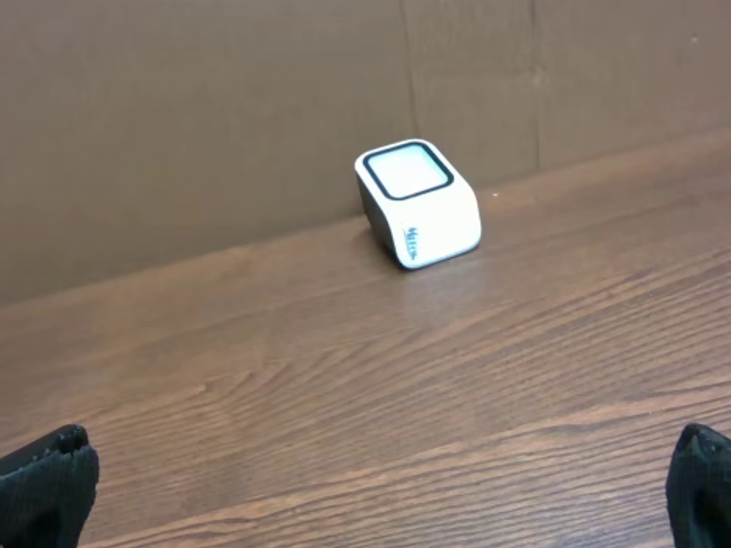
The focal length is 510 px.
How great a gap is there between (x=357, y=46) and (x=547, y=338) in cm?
37.4

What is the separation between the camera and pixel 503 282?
0.444 meters

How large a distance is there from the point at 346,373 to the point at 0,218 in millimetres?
497

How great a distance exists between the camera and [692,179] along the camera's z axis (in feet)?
1.793

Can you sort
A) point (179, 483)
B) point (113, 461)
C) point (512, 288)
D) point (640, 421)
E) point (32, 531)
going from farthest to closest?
point (512, 288) > point (113, 461) > point (179, 483) > point (640, 421) > point (32, 531)

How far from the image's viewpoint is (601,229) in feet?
1.613

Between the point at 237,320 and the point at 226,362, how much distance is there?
0.063m

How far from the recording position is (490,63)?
58.3 cm

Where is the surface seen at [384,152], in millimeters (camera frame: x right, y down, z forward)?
(19, -126, 531)

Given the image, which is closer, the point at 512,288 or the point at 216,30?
the point at 512,288

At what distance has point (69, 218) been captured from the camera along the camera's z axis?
604 millimetres

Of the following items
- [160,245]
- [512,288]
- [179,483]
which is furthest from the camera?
[160,245]

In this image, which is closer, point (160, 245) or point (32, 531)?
point (32, 531)

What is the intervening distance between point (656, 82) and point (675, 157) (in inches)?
3.90

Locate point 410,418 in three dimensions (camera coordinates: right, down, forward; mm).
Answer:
(29, 93, 328)

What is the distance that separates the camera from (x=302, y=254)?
568 millimetres

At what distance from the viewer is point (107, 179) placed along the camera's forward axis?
58.7 cm

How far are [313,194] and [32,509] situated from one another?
0.568 m

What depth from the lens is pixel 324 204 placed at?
63.9cm

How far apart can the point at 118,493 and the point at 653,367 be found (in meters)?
0.352

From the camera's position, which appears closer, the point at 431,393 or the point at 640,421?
the point at 640,421

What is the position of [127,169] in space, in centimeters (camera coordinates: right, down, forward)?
(-27.8, -12.2, 58.5)

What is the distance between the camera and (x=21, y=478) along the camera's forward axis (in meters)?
0.074
